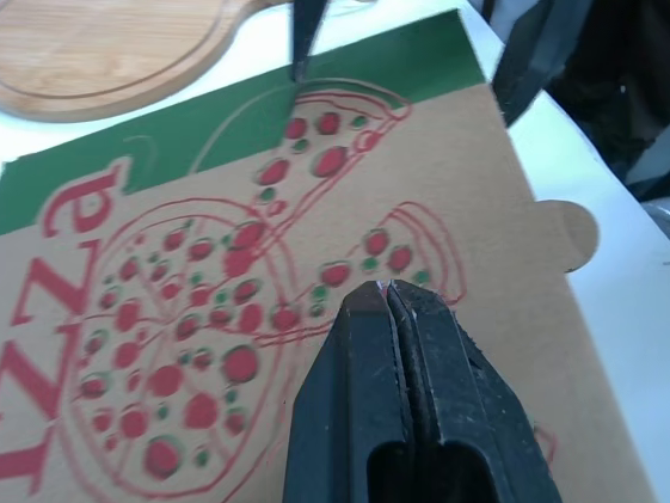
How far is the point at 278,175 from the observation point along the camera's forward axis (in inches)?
5.85

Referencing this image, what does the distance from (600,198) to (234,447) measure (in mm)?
207

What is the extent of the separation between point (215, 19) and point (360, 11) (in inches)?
3.99

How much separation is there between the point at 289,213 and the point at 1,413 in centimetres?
10.4

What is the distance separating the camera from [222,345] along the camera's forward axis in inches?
4.87

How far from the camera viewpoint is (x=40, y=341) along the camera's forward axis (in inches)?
5.90

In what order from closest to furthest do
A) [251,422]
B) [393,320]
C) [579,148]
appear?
1. [393,320]
2. [251,422]
3. [579,148]

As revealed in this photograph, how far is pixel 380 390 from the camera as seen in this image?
63 millimetres

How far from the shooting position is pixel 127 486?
0.370 feet

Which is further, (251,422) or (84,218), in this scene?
(84,218)

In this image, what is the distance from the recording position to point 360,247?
12.3 centimetres

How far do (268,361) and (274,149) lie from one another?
0.237 feet

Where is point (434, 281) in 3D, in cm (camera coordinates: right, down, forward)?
(2.3, 0.7, 11.1)

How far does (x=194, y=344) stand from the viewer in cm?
12.8

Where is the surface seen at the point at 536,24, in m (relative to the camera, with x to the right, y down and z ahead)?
(0.064, -0.072, 0.146)

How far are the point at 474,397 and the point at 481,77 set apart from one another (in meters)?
0.107

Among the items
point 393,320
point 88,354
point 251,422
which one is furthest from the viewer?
point 88,354

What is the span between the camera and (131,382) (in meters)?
0.129

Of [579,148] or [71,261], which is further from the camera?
[579,148]

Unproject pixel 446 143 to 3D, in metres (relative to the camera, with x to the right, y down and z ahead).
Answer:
(0.031, -0.030, 0.131)

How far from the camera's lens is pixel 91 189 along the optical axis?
182 millimetres

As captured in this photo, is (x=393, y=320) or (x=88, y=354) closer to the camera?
(x=393, y=320)

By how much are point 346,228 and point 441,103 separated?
4.9 centimetres
